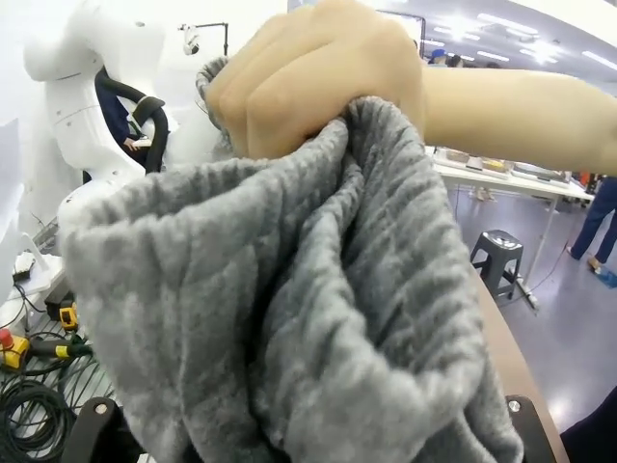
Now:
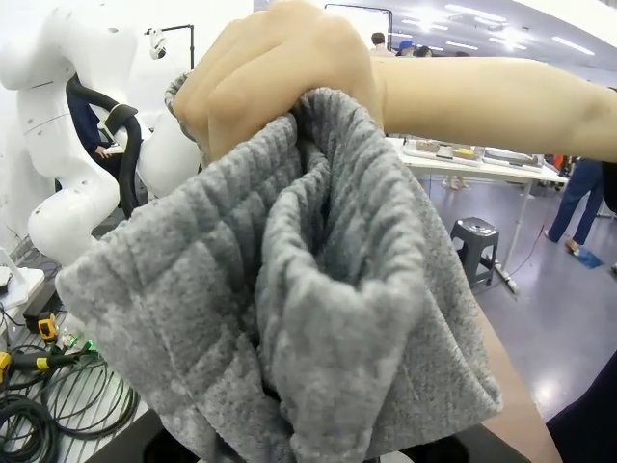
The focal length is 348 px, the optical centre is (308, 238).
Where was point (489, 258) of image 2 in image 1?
[511, 271]
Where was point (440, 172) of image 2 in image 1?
[467, 182]
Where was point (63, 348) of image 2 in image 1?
[83, 338]
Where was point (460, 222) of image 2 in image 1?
[485, 234]
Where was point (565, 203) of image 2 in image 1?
[590, 219]
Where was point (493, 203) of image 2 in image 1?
[518, 216]
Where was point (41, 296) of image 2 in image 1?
[64, 284]
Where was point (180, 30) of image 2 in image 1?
[214, 27]
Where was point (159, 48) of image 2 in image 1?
[192, 44]
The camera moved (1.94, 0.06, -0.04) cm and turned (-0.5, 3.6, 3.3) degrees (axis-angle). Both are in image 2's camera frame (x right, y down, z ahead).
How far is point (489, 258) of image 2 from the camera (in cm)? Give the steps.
Same point in image 1: (511, 271)
Lens distortion: too large to triangulate
Depth ≈ 217.0 cm
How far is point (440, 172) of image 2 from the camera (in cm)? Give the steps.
Same point in image 1: (467, 182)
Lens distortion: too large to triangulate
Depth ≈ 166.1 cm
